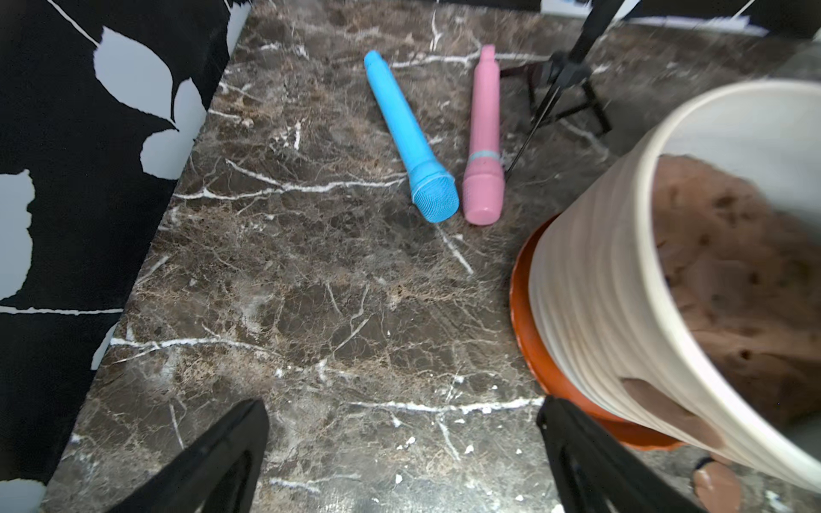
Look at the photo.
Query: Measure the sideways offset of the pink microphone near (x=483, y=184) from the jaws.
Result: From here, 8.3 centimeters right.
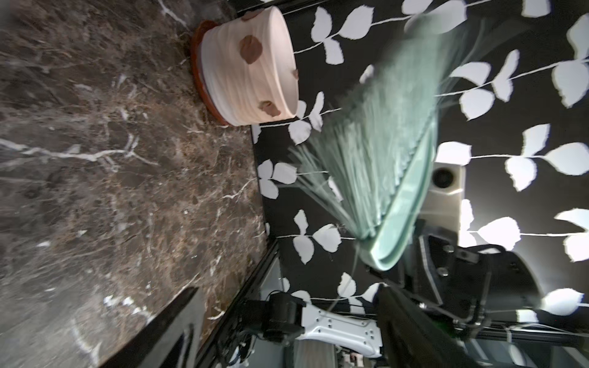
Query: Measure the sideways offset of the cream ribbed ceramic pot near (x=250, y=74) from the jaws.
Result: From here, 7.0 centimeters left.
